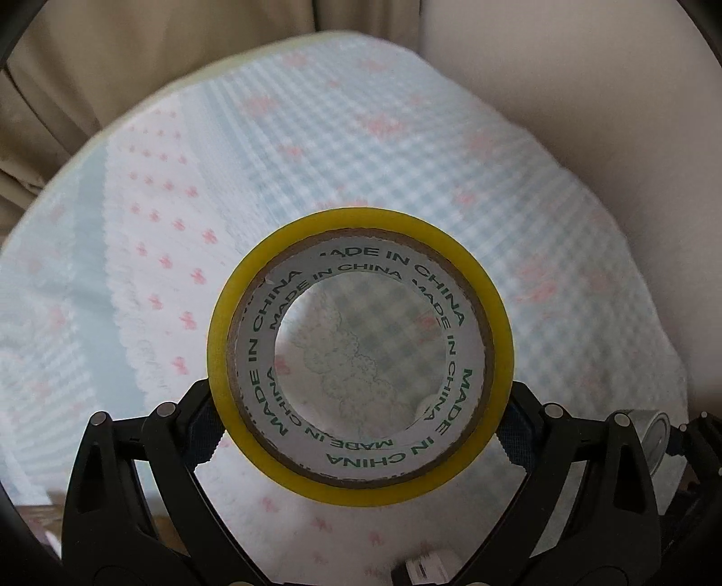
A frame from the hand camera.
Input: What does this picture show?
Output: A black gripper holds a roll of tape above a pale cloth with checked and floral patterns, with a few other objects near the edges.
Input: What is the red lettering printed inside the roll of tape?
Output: The lettering is green, not red.
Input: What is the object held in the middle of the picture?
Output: It is a roll of yellow tape.
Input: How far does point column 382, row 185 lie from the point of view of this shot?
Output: roughly 0.207 m
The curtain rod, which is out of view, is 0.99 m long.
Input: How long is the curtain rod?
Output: 0.99 m
